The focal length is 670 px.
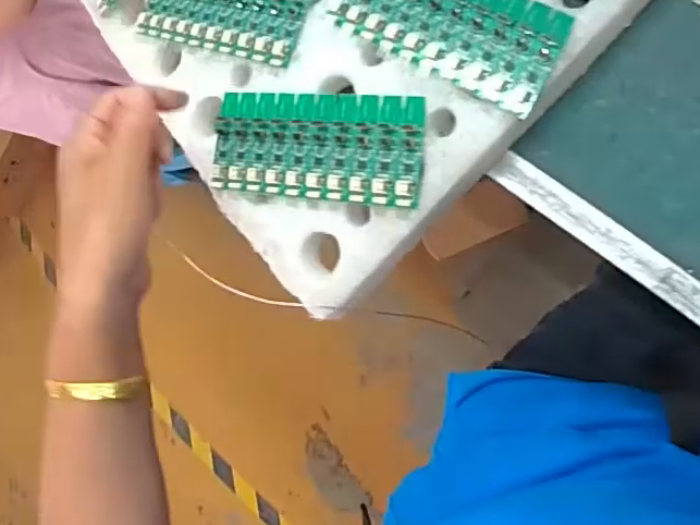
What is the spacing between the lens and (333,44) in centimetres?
38.8

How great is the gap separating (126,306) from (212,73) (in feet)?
0.586

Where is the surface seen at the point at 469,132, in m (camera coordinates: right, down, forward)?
(0.065, -0.070, 0.354)

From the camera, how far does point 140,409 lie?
34.1cm

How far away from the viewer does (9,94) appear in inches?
32.44

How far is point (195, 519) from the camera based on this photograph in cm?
147.7

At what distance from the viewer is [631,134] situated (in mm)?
350

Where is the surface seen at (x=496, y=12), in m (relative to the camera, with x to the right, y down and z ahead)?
(0.080, -0.137, 0.343)

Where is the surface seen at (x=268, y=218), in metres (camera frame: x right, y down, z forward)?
(-0.050, -0.027, 0.410)

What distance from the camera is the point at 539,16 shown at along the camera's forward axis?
1.100 ft

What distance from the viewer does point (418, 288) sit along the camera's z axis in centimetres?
117.3

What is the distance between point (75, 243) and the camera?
1.032 ft

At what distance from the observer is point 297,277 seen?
0.403 metres
